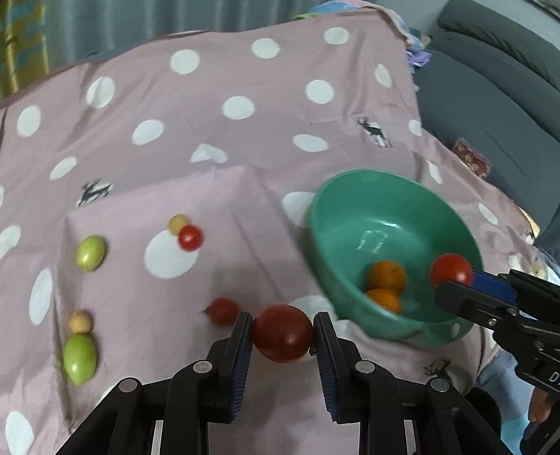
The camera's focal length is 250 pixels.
The spot at pixel column 154, row 98 has a depth from the camera of 456 millimeters.
In camera coordinates, the spot at pixel column 188, row 91 has a depth of 481 millimeters.
Measured from the camera, the closer of the spot at pixel column 387, row 344 and the spot at pixel column 181, row 299 is the spot at pixel column 387, row 344.
As the crow flies, the spot at pixel column 387, row 344 to the spot at pixel column 188, row 91 is 586 millimeters.
Taking depth into account, the spot at pixel column 237, row 127 and the spot at pixel column 181, row 299 are 370 millimeters apart.
Depth-wise, of the spot at pixel column 405, row 105 and the spot at pixel column 237, row 127, the nearer is the spot at pixel column 237, row 127.
A straight line from the spot at pixel column 139, row 355 to the spot at pixel column 154, row 98 would be 505 millimeters long.
The camera is separated from the spot at pixel column 139, row 355 by 195 millimeters.
